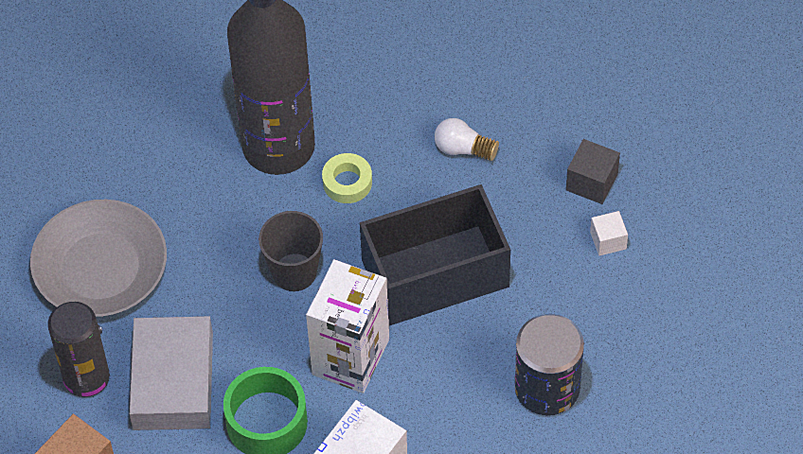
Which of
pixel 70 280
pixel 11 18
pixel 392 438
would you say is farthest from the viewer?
pixel 11 18

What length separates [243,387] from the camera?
283.7 cm

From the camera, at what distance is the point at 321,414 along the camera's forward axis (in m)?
2.852

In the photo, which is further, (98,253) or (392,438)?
(98,253)

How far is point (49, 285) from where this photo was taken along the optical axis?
2928 millimetres

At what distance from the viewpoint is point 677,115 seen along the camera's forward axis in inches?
120.18

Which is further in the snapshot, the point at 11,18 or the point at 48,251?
the point at 11,18

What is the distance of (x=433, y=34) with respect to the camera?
3.122 m

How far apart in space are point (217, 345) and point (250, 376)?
0.296ft

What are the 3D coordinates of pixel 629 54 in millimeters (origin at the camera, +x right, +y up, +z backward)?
(278, 211, -3101)

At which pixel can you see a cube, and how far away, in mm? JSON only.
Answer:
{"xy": [609, 233], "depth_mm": 2929}

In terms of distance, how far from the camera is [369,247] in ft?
9.400

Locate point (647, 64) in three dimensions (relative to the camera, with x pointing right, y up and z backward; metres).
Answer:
(0.300, 0.198, -3.092)

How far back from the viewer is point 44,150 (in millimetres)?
3043

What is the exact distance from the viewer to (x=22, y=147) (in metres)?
3.047

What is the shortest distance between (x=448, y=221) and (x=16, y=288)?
0.507 m

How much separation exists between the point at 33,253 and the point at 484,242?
524 millimetres

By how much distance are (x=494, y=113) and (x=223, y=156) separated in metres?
0.331
